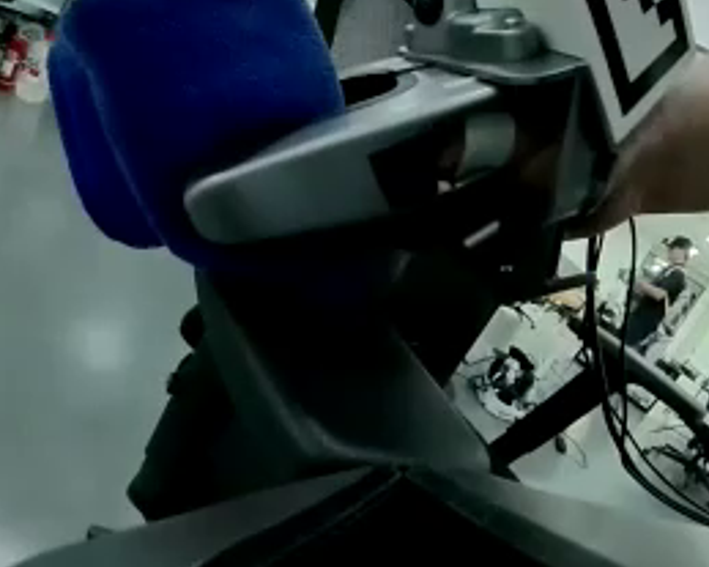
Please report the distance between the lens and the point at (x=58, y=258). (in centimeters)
The point at (x=58, y=258) sits about 147 cm away.

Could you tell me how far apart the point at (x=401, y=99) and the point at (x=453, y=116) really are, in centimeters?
About 2 cm apart.

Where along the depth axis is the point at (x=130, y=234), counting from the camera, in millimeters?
Somewhere near 133 mm.

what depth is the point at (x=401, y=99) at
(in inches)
5 in or so.

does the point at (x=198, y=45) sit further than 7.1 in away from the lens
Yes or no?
no

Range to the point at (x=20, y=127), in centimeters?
I'd say 215 cm.

